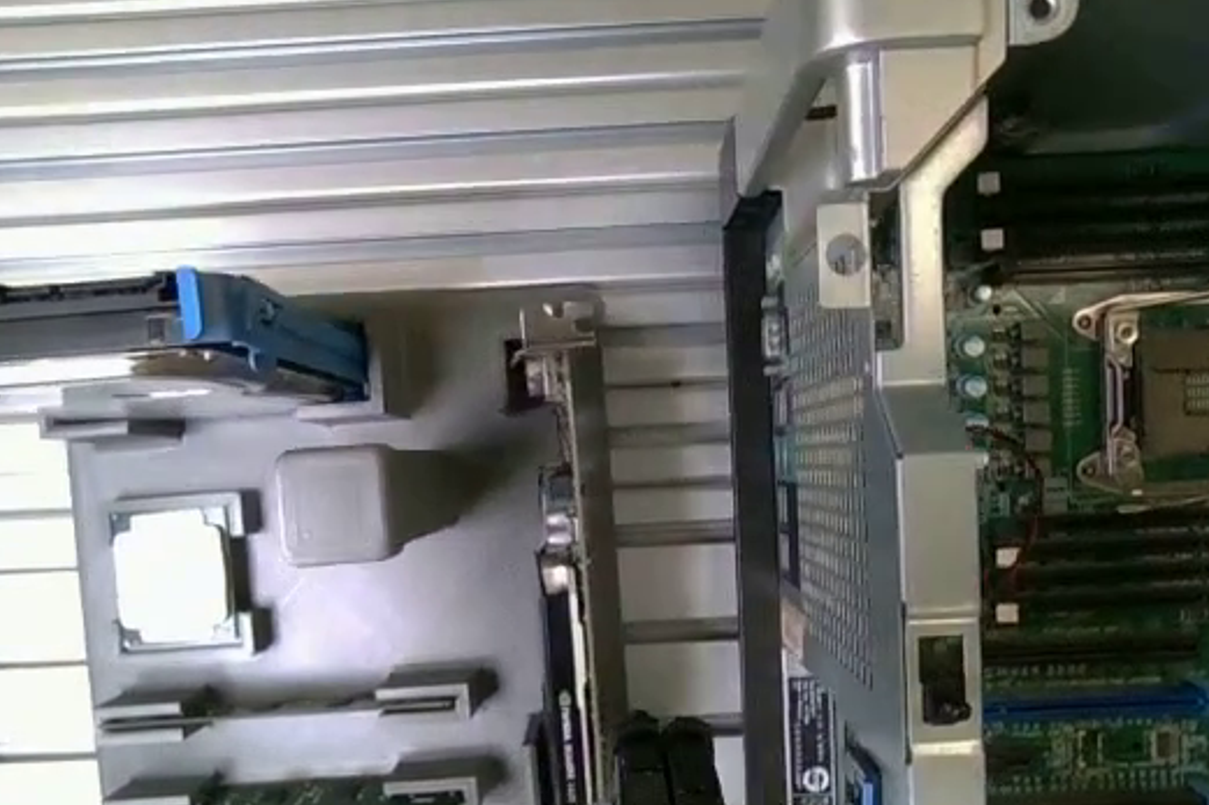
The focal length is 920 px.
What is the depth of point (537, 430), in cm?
35.8
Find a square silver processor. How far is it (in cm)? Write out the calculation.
Location: (172, 546)
Edge pixels: (177, 500), (188, 648)
Span in the image = √((188 - 177)² + (648 - 500)²) = 148 px
Actual span ≈ 5.8 cm
Depth = focal length · actual span / span in the image = 920 · 5.8 / 148 = 36.1 cm
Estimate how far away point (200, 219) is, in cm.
36.8
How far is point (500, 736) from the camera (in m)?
0.362
